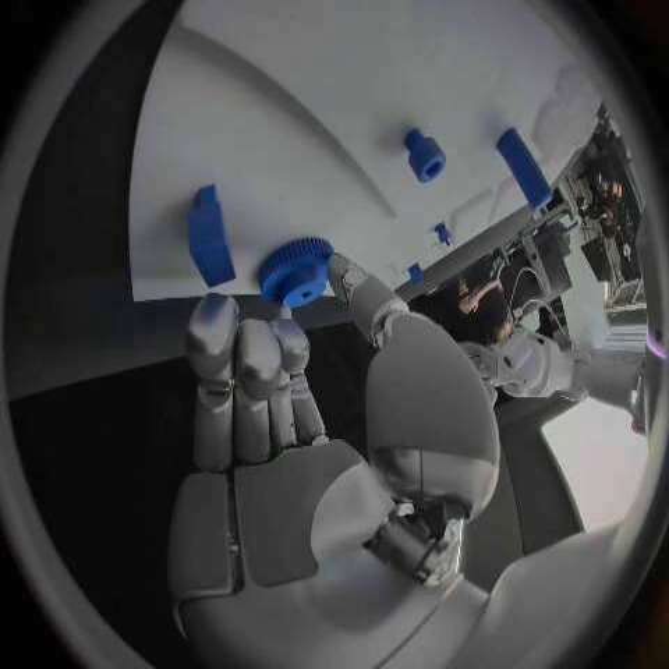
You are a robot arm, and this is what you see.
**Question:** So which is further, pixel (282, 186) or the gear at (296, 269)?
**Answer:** The gear at (296, 269)

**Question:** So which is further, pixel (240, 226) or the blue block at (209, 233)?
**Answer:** Pixel (240, 226)

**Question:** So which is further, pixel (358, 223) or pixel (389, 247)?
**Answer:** Pixel (389, 247)

